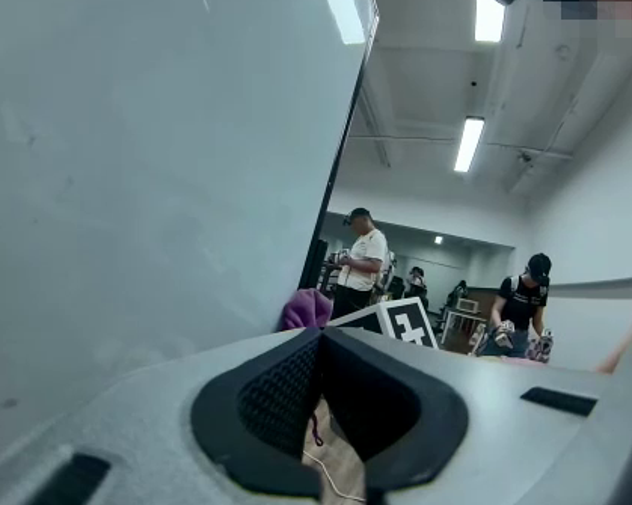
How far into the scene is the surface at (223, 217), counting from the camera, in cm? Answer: 19.4cm
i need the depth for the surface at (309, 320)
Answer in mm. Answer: 333mm
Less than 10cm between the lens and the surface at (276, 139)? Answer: No
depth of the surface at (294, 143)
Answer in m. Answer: 0.253m
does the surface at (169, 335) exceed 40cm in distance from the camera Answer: No
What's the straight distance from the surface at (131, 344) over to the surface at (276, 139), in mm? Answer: 231mm
